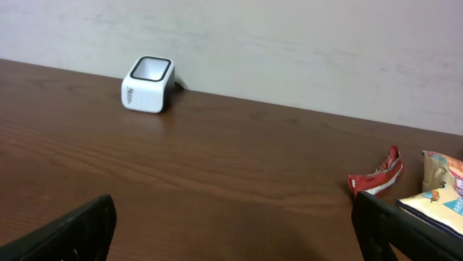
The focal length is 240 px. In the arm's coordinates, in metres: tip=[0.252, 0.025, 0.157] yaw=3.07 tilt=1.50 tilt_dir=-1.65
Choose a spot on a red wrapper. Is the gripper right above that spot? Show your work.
Red wrapper: at (373, 182)
Going straight down, the gripper lands: below the image
Gap right in the image ≈ 0.232 m
Gap up in the image ≈ 0.204 m
Image right, in the arm's axes = (cos(yaw), sin(yaw)) = (cos(3.07), sin(3.07)) = (-0.997, 0.072)
Image up, in the arm's axes = (-sin(yaw), cos(yaw)) = (-0.072, -0.997)
Move = gap right · image right + gap up · image up = 0.232 · (-0.997, 0.072) + 0.204 · (-0.072, -0.997) = (-0.246, -0.187) m
Target = tip + move = (0.252, 0.025) + (-0.246, -0.187) = (0.006, -0.162) m
Length of the move = √((-0.246)² + (-0.187)²) = 0.309 m
Lined up (within 0.02 m)? 0.309 ≥ 0.02, so no
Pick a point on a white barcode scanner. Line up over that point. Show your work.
White barcode scanner: at (148, 83)
Going straight down, the gripper lands: below the image
Gap right in the image ≈ -0.154 m
Gap up in the image ≈ 0.384 m
Image right, in the arm's axes = (cos(yaw), sin(yaw)) = (cos(3.07), sin(3.07)) = (-0.997, 0.072)
Image up, in the arm's axes = (-sin(yaw), cos(yaw)) = (-0.072, -0.997)
Move = gap right · image right + gap up · image up = -0.154 · (-0.997, 0.072) + 0.384 · (-0.072, -0.997) = (0.126, -0.394) m
Target = tip + move = (0.252, 0.025) + (0.126, -0.394) = (0.378, -0.369) m
Length of the move = √(0.126² + (-0.394)²) = 0.414 m
Lined up before moving (within 0.02 m)? 0.414 ≥ 0.02, so no
